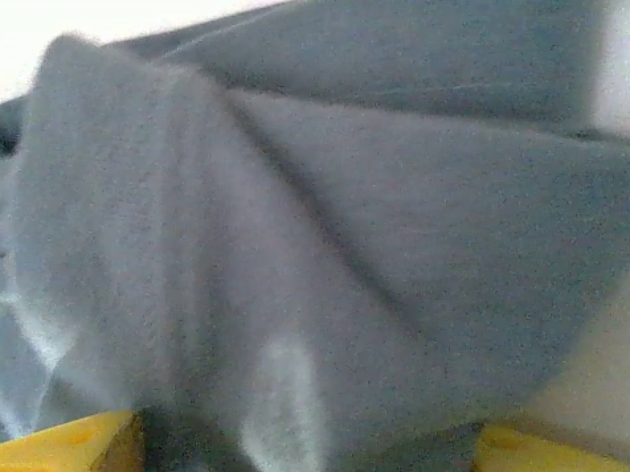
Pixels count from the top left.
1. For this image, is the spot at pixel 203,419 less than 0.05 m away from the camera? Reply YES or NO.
NO
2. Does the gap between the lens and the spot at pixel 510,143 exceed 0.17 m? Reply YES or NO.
NO
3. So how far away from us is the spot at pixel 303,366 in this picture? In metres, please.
0.071 m
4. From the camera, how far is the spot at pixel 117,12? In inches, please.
5.2 in
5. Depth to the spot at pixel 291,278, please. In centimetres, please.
7.4 cm
